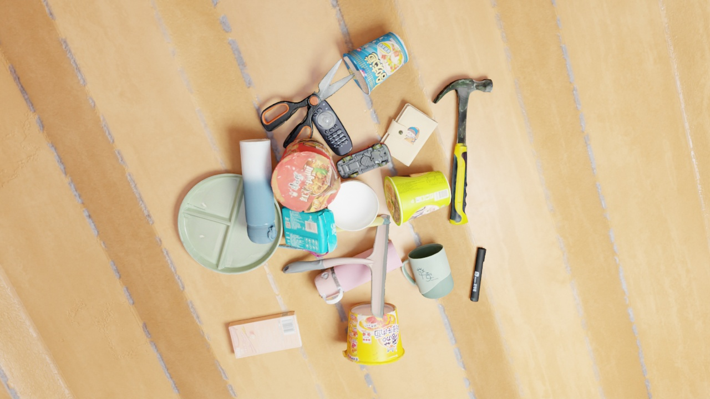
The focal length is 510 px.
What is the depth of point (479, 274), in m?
1.19
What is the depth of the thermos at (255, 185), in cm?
107.0
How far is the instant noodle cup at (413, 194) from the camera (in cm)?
110.9
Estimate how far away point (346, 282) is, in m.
1.18
